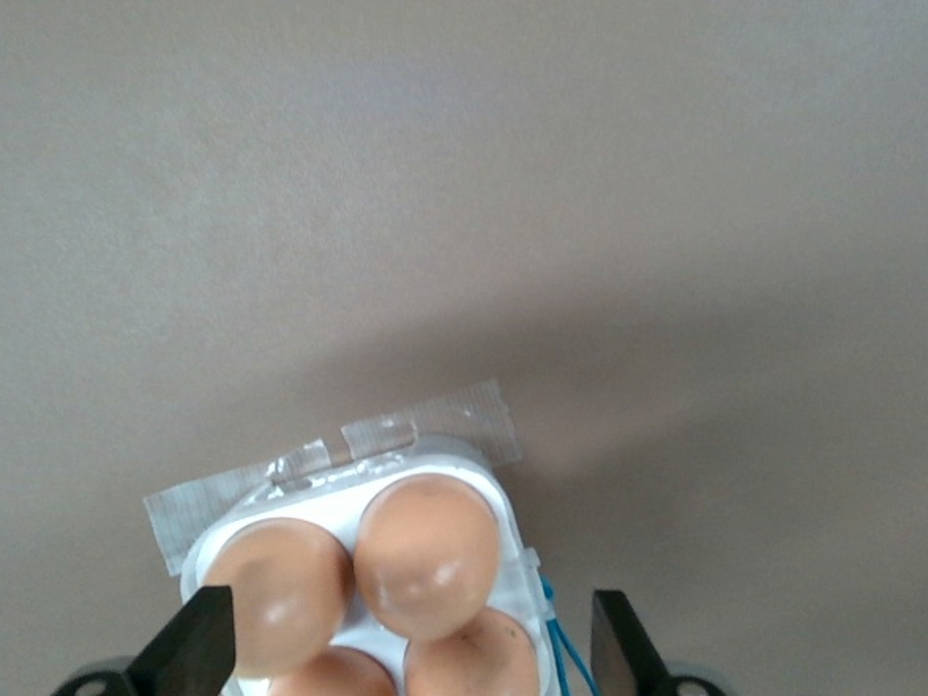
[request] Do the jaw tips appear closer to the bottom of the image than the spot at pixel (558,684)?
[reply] No.
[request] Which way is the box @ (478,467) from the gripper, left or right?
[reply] Easy: right.
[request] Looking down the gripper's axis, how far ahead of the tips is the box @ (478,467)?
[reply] 25 mm along the approach axis.
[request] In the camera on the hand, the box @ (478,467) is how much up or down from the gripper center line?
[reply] 31 mm up.
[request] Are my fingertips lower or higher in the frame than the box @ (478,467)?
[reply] In the frame, the fingertips appear lower than the box @ (478,467).
